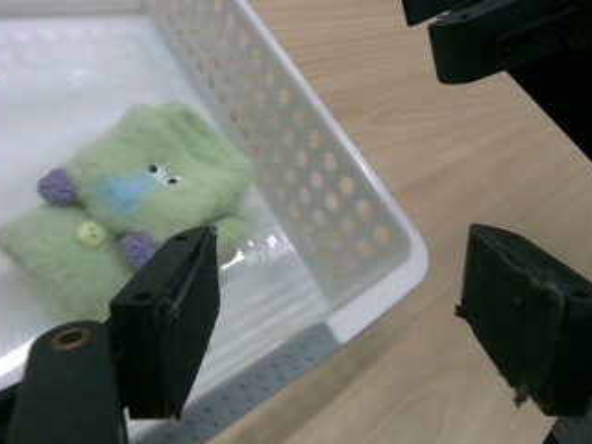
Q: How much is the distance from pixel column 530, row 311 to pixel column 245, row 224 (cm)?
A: From pixel column 530, row 311 to pixel column 245, row 224 it is 15.9 cm.
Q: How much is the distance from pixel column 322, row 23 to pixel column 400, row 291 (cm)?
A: From pixel column 322, row 23 to pixel column 400, row 291 it is 32.7 cm.
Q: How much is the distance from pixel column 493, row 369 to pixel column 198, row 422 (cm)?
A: From pixel column 493, row 369 to pixel column 198, row 422 it is 22.0 cm.
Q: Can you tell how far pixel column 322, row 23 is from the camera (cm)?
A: Pixel column 322, row 23 is at a depth of 39.8 cm.
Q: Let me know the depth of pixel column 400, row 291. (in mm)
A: The camera is separated from pixel column 400, row 291 by 162 mm.
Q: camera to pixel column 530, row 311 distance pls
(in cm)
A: Along the camera's viewing axis, pixel column 530, row 311 is 7.1 cm out.
